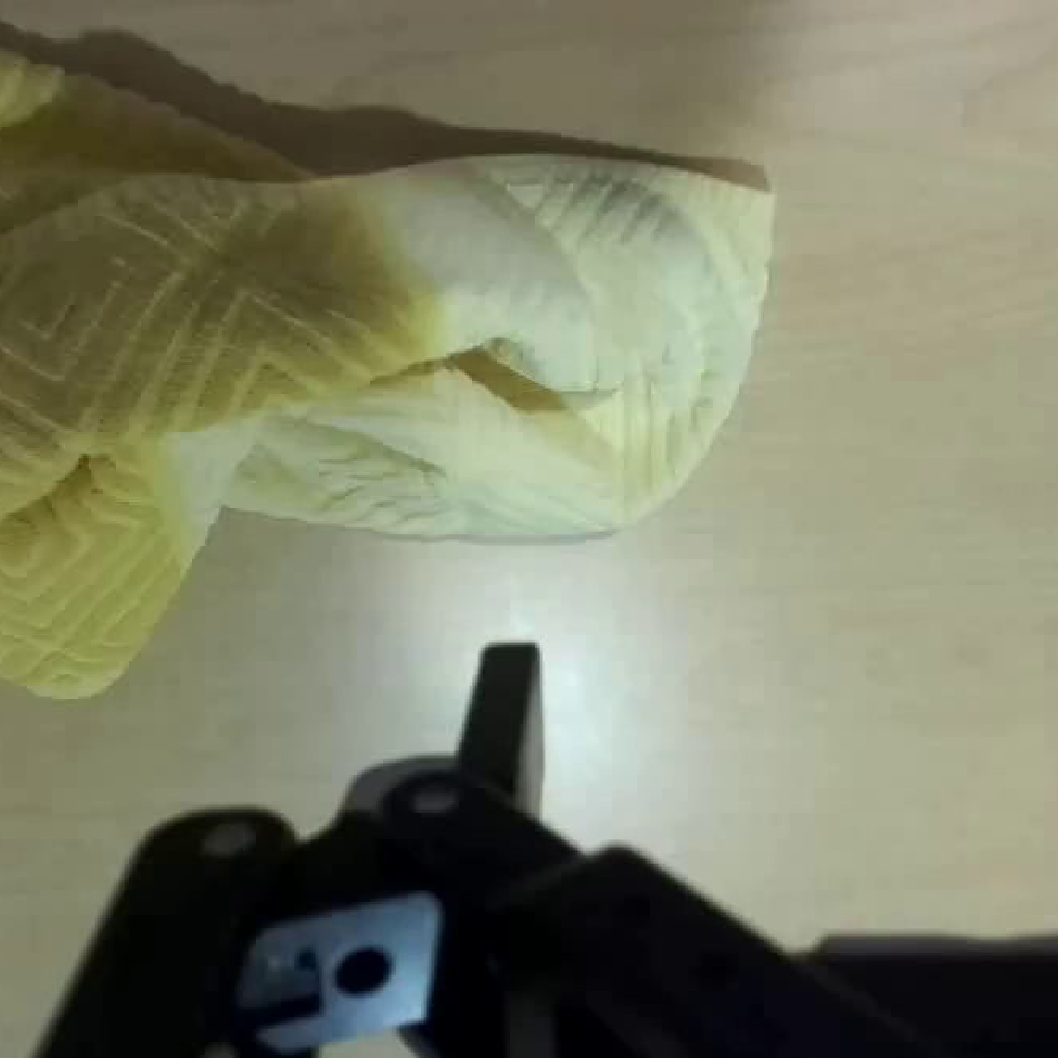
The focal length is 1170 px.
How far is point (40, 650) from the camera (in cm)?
38.6
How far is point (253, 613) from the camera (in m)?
0.45
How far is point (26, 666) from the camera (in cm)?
38.9
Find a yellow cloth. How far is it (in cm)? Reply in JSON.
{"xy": [256, 351], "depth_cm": 34.7}
